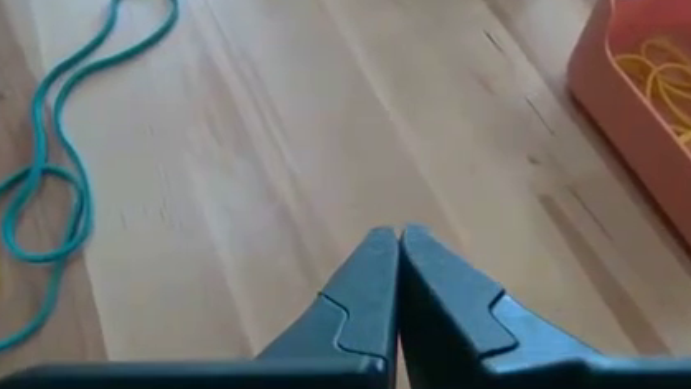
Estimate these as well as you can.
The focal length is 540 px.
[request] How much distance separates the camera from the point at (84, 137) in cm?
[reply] I'd estimate 21.4cm.
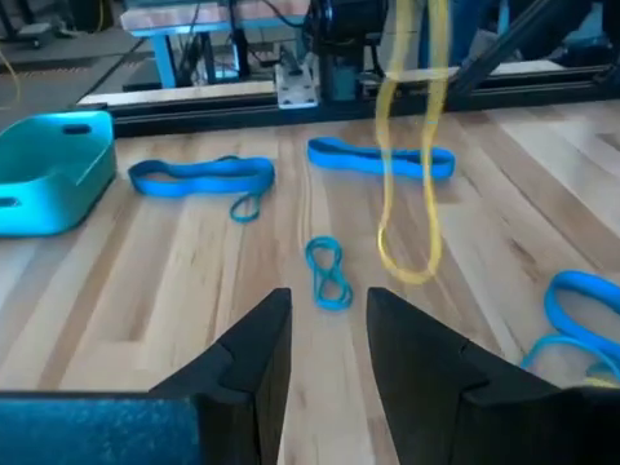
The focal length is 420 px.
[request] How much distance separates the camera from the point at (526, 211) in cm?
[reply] I'd estimate 36.2cm.
